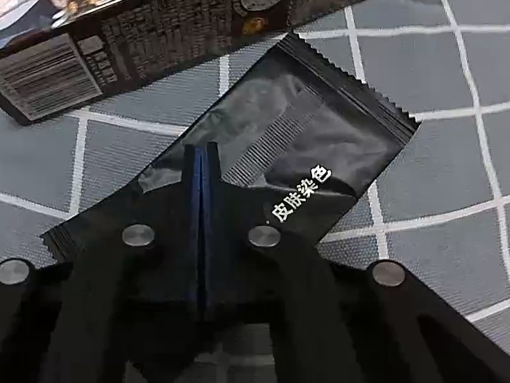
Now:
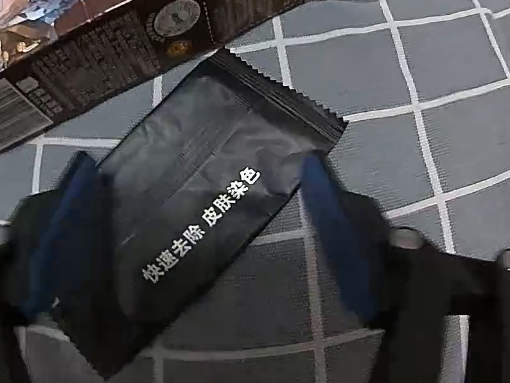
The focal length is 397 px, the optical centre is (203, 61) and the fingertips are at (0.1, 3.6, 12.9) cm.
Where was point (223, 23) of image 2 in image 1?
[302, 5]
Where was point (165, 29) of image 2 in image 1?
[250, 2]
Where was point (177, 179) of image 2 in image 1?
[246, 173]
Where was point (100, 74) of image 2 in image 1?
[169, 44]
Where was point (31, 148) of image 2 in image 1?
[72, 122]
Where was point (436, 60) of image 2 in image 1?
[493, 67]
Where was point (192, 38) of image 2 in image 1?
[270, 16]
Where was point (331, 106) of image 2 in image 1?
[402, 105]
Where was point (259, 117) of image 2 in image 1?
[331, 112]
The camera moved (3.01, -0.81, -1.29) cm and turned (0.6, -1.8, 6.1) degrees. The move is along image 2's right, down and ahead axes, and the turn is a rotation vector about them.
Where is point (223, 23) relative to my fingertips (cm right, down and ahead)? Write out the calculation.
In image 1: (302, 5)
Lens distortion: small
Without the rotation = (302, 5) rotated by (-0.6, 1.8, -6.1) degrees = (309, -2)
Disparity in x = 309 − 223 = 86 px
Pixels from centre = 309 − 203 = 106 px
Depth = (focal length × move right − pixels from centre × move ahead) / disparity = (397 × 3.01 − 106 × (-1.29)) / 86 = (1194.97 − (-136.74)) / 86 = 1331.71 / 86 = 15.5 cm
Right of the camera = (x − centre x) × depth / focal length = (223 − 203) × 15.5 / 397 = 0.8 cm
Down from the camera = (y − centre y) × depth / focal length = (23 − 61) × 15.5 / 397 = -1.5 cm
From the fingertips = (right, down, depth) − fingertips = (0.8, -1.5, 15.5) − (0.1, 3.6, 12.9) = (0.7, -5.1, 2.6) cm
Between the fingers? no
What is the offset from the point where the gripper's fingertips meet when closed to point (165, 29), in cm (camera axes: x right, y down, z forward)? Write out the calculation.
In image 1: (250, 2)
Lens distortion: small
Without the rotation = (250, 2) rotated by (-0.6, 1.8, -6.1) degrees = (256, 1)
Disparity in x = 256 − 165 = 91 px
Pixels from centre = 256 − 203 = 53 px
Depth = (focal length × move right − pixels from centre × move ahead) / disparity = (397 × 3.01 − 53 × (-1.29)) / 91 = (1194.97 − (-68.37)) / 91 = 1263.34 / 91 = 13.9 cm
Right of the camera = (x − centre x) × depth / focal length = (165 − 203) × 13.9 / 397 = -1.3 cm
Down from the camera = (y − centre y) × depth / focal length = (29 − 61) × 13.9 / 397 = -1.1 cm
From the fingertips = (right, down, depth) − fingertips = (-1.3, -1.1, 13.9) − (0.1, 3.6, 12.9) = (-1.4, -4.7, 1.0) cm
Between the fingers? no
